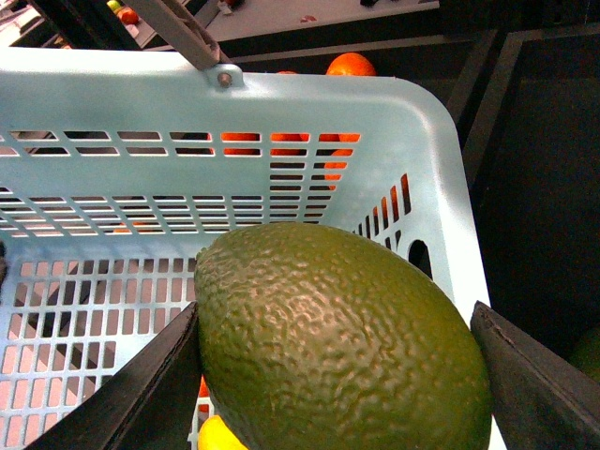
Query: Measure the straight-line distance from the surface at (293, 112) to the surface at (257, 291).
Result: ~13.5 cm
Query: Can the camera see the pebbled dark-green oval avocado right now?
Result: Yep
Query: Along the viewing direction, how far away is the surface at (330, 157)?
Result: ~23.4 cm
